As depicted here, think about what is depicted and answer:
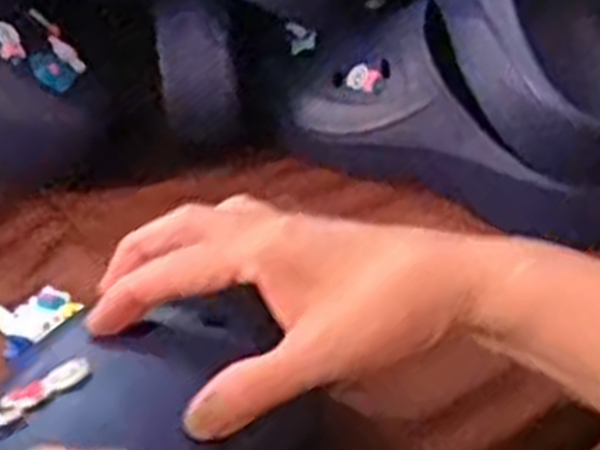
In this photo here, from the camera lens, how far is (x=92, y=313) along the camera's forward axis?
43.5 cm

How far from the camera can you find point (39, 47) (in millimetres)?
633

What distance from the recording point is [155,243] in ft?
1.47

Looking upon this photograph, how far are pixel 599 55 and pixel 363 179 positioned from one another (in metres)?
0.15

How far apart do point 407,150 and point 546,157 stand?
0.08m

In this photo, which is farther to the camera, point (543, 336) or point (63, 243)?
point (63, 243)

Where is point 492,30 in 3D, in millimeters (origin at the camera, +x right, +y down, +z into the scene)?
(96, -97, 546)

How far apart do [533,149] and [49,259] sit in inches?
9.95

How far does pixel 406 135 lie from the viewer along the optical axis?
595mm

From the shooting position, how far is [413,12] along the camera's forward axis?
601 millimetres

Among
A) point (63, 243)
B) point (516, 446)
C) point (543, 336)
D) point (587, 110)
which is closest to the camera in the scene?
point (543, 336)

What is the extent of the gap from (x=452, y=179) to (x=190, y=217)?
0.636ft

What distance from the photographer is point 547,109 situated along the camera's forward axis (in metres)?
0.52

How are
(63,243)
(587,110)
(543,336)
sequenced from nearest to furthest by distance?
(543,336) < (587,110) < (63,243)

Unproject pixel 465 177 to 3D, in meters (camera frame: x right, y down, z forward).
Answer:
(0.088, -0.025, 0.585)

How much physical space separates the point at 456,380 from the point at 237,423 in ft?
0.41

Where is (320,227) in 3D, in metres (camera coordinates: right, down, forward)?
(0.008, 0.001, 0.415)

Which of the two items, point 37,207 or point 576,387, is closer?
point 576,387

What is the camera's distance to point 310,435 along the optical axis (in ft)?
1.56

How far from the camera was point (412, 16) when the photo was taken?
0.60 m

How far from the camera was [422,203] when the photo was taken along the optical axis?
59.2 centimetres

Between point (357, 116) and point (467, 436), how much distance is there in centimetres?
21.3
